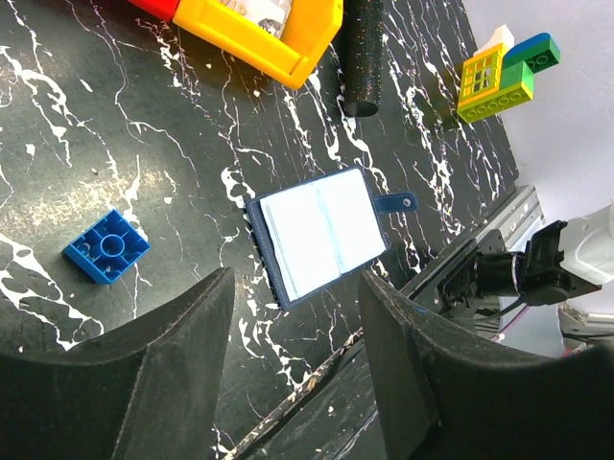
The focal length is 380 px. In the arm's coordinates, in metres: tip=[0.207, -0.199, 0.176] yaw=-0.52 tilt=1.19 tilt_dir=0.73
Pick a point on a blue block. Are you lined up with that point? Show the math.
Blue block: pixel (109, 246)
Going straight down, the gripper lands at: (158, 292)
Offset right in the image ≈ -0.043 m
Offset up in the image ≈ 0.025 m
Image right, in the arm's axes = (cos(yaw), sin(yaw)) = (cos(-0.52), sin(-0.52)) = (0.868, -0.497)
Image up, in the arm's axes = (-sin(yaw), cos(yaw)) = (0.497, 0.868)
Move = offset right * image right + offset up * image up = -0.043 * (0.868, -0.497) + 0.025 * (0.497, 0.868) = (-0.025, 0.043) m
New position = tip + move = (0.207, -0.199) + (-0.025, 0.043) = (0.182, -0.156) m
Distance to move = sqrt((-0.025)^2 + 0.043^2) = 0.050 m
Lined up (within 0.02 m)? 0.050 >= 0.02, so no
